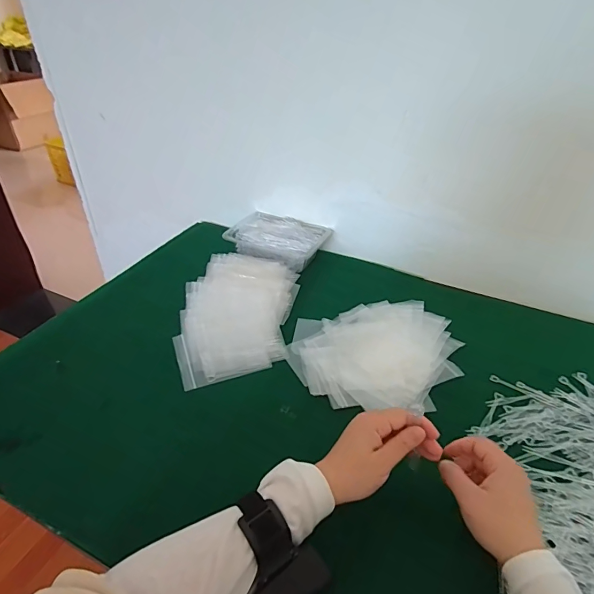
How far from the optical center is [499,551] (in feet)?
1.14

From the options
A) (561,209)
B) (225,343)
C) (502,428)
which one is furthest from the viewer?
(561,209)

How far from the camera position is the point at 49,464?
0.50 metres

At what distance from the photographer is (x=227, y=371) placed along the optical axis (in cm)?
57.8

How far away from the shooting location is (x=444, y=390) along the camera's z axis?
55.1 cm

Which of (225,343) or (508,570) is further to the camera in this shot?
(225,343)

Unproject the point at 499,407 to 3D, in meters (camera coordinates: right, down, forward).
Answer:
(0.257, 0.140, 0.533)

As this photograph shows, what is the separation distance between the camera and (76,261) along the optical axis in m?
1.96

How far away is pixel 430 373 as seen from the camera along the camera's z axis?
56.3cm

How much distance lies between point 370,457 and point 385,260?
0.47 m

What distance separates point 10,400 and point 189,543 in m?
0.34

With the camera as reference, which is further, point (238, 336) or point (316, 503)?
point (238, 336)

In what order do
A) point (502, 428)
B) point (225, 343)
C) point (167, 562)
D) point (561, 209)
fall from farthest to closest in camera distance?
1. point (561, 209)
2. point (225, 343)
3. point (502, 428)
4. point (167, 562)

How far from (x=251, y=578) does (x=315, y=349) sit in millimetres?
303

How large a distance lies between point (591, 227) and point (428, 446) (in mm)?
510

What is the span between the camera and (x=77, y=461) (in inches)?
20.29

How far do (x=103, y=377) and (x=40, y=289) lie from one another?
1.59 metres

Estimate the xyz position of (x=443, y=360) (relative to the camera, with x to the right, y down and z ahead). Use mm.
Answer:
(201, 87, 579)

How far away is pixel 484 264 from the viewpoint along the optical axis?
73.6 centimetres

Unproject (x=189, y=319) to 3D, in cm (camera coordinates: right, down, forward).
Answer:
(-15.6, 3.3, 60.9)

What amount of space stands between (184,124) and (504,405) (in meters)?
0.75

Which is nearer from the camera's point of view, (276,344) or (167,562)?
(167,562)

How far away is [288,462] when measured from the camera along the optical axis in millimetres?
411
